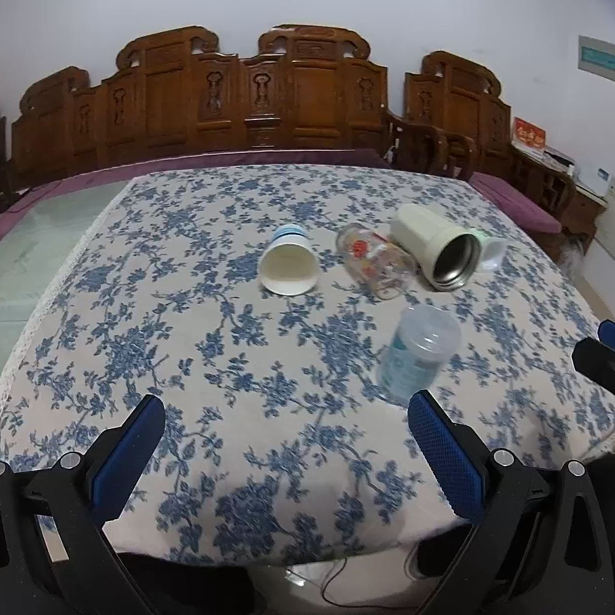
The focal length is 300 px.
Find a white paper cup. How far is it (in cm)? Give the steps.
Position in the image: (289, 270)
Edges: (258, 271), (312, 252)
Span in pixels = sqrt((312 - 258)^2 + (271 - 252)^2) = 57 px
Actual span: about 6.7 cm
Depth = focal length * actual span / span in pixels = 300 * 6.7 / 57 = 35.3 cm
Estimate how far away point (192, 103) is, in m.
1.112
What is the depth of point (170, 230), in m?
0.484
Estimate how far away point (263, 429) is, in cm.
24.6
